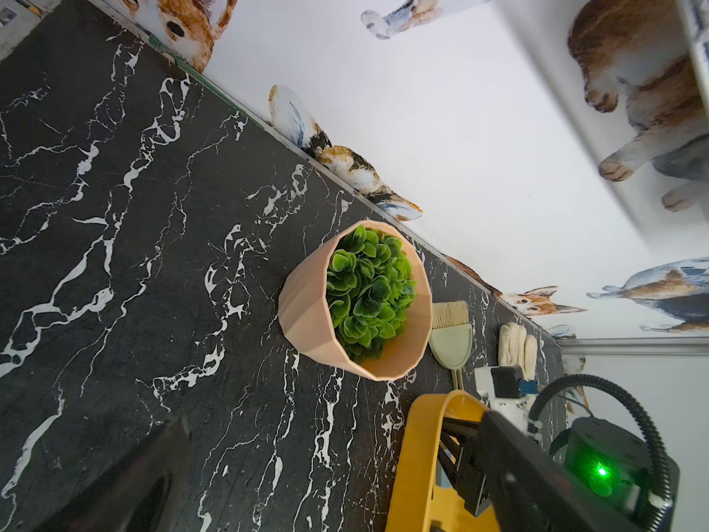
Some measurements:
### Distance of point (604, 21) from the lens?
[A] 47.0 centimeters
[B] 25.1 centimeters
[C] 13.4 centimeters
[B]

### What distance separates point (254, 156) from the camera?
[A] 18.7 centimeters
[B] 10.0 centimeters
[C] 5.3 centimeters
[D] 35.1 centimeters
[D]

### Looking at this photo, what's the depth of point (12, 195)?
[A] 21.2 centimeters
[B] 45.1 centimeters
[A]

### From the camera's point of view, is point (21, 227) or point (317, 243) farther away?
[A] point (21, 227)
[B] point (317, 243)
[B]

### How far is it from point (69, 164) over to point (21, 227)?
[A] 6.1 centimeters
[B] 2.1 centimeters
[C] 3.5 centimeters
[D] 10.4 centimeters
[A]

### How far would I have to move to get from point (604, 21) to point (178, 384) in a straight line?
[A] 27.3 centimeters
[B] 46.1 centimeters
[B]

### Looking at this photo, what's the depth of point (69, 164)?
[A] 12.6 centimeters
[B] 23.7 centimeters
[B]

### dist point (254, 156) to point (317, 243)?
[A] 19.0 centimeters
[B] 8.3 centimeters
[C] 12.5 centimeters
[C]

